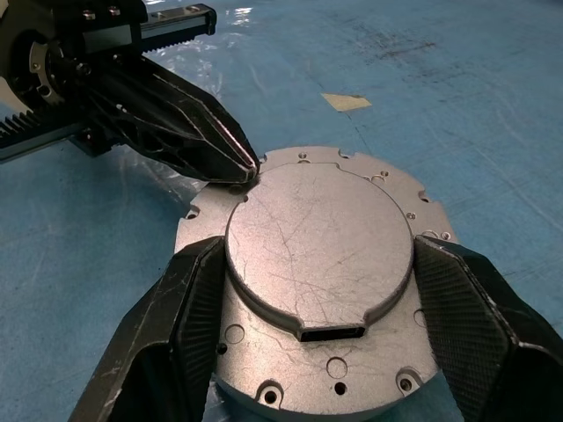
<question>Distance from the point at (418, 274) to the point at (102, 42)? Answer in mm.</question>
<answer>133 millimetres</answer>
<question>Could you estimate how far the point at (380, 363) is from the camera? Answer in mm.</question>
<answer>81 millimetres</answer>
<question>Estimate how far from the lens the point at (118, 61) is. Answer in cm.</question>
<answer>13.1 centimetres</answer>
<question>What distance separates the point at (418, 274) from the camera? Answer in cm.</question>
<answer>9.4 centimetres</answer>
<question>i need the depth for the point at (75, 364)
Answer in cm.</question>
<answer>11.3 centimetres</answer>
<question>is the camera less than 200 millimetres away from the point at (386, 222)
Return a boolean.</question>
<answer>true</answer>
